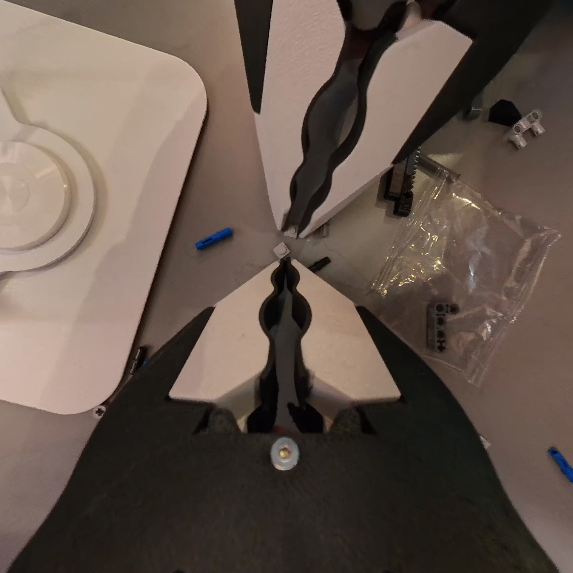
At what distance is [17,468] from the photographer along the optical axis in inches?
5.52

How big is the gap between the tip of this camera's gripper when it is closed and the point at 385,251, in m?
0.066

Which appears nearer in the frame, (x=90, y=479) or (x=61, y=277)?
(x=90, y=479)

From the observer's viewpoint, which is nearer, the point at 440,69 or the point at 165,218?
the point at 440,69

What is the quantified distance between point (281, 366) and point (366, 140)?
5.04 inches

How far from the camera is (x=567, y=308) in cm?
16.3

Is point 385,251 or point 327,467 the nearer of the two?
point 327,467

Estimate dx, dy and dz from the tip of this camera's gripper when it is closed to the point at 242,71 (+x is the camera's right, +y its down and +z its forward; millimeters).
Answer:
(-29, -125, 6)

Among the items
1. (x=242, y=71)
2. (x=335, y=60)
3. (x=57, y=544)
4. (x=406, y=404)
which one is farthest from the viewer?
(x=242, y=71)

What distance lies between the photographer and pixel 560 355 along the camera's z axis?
162 millimetres

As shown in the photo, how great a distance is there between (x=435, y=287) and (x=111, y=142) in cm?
22.5

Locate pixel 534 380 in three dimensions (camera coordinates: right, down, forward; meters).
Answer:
(0.165, 0.063, 0.160)

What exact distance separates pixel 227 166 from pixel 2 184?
0.409 ft

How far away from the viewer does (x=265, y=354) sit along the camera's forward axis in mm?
75

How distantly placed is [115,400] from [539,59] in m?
0.310

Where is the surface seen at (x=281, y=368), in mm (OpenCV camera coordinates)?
(-3, 52, 152)

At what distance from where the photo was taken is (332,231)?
157 millimetres

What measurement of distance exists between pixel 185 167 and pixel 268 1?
96 millimetres

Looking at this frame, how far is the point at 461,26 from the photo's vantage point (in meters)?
0.073

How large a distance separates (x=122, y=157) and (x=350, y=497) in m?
0.193

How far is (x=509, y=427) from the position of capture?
15.8 cm

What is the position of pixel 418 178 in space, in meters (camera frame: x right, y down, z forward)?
(0.089, -0.073, 0.161)

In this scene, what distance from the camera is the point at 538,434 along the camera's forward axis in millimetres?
159

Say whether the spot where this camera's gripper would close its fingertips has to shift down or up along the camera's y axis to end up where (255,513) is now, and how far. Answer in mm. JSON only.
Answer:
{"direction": "down", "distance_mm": 55}

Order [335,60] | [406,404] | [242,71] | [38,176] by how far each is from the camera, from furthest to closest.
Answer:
[242,71] → [38,176] → [335,60] → [406,404]

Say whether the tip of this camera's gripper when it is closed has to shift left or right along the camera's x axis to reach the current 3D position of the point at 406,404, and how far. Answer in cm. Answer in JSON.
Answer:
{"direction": "right", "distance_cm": 3.1}

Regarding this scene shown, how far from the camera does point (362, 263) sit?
157 mm
